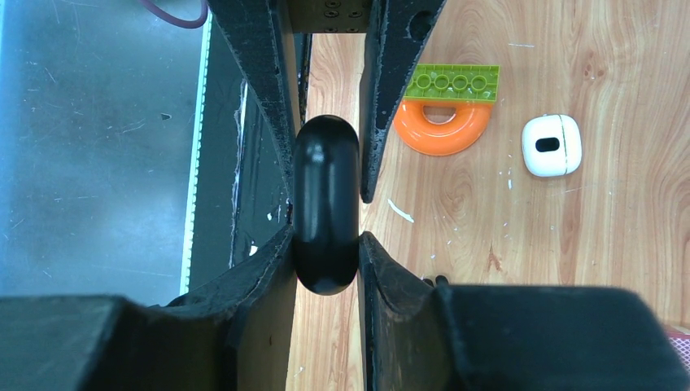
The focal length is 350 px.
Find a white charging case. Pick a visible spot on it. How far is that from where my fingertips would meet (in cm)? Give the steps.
Where the fingertips would meet: pixel (327, 236), depth ≈ 14.9 cm
White charging case: pixel (552, 142), depth ≈ 30.1 cm
Forward = object depth - fingertip depth = 30.1 - 14.9 = 15.2 cm
Right of the fingertips ≈ 18.9 cm
Down from the fingertips ≈ -6.3 cm
Distance = sqrt(forward^2 + right^2 + down^2) = sqrt(15.2^2 + 18.9^2 + (-6.3)^2) = 25.1 cm
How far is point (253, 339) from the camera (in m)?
0.067
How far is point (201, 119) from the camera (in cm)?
41.4
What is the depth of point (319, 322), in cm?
37.5
